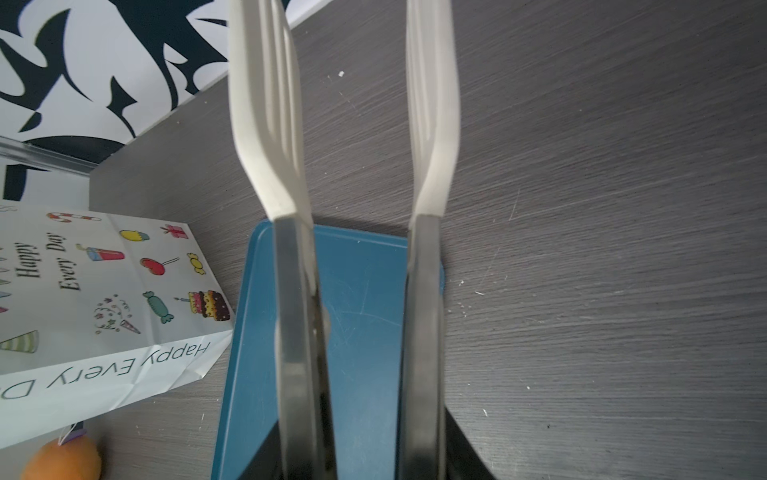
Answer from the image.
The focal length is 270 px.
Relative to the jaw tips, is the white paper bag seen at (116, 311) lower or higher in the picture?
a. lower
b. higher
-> b
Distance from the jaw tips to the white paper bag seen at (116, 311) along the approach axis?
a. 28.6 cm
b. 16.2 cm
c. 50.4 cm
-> b
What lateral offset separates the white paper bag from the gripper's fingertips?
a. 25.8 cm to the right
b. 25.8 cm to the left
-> b
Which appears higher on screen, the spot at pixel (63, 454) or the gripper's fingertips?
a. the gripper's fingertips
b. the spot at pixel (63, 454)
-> a
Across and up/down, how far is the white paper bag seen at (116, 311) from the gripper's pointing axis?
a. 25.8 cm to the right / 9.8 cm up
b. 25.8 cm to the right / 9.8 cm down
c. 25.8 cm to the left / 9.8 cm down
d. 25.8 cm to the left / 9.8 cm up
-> c
